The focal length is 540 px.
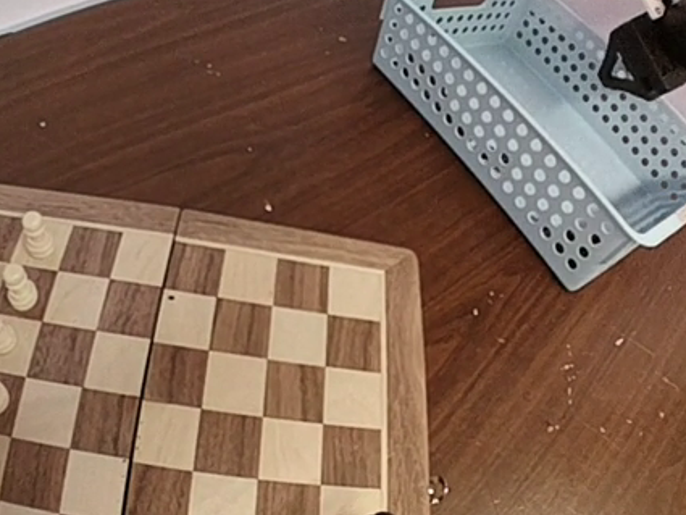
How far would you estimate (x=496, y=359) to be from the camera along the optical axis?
0.332 m

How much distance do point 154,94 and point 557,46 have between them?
398 mm

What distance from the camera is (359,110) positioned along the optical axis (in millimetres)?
431

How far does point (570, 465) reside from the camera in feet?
0.990

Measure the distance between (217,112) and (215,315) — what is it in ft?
0.605

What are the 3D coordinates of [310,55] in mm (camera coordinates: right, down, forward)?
(-28, -179, 459)

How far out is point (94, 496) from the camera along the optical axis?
206mm

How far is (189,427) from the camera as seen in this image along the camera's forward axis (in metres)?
0.236

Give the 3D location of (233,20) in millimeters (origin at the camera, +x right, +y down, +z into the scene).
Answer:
(-100, -221, 465)

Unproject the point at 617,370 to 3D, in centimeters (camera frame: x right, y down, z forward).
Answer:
(19.9, 8.0, 35.3)

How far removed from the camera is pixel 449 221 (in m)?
0.386

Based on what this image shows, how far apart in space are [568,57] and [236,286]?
424 mm

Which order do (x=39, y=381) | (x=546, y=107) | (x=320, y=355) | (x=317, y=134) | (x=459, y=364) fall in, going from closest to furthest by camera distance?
(x=39, y=381) → (x=320, y=355) → (x=459, y=364) → (x=317, y=134) → (x=546, y=107)

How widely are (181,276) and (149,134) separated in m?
0.138

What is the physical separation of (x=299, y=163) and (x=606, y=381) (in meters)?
0.267

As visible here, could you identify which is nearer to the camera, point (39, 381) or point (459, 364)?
point (39, 381)

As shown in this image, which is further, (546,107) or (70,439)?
(546,107)

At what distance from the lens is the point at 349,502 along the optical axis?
23.6 cm

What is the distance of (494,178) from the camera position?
399mm

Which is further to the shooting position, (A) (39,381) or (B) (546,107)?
(B) (546,107)

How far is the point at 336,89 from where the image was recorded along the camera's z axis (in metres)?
0.439

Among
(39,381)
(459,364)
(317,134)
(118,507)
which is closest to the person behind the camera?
(118,507)
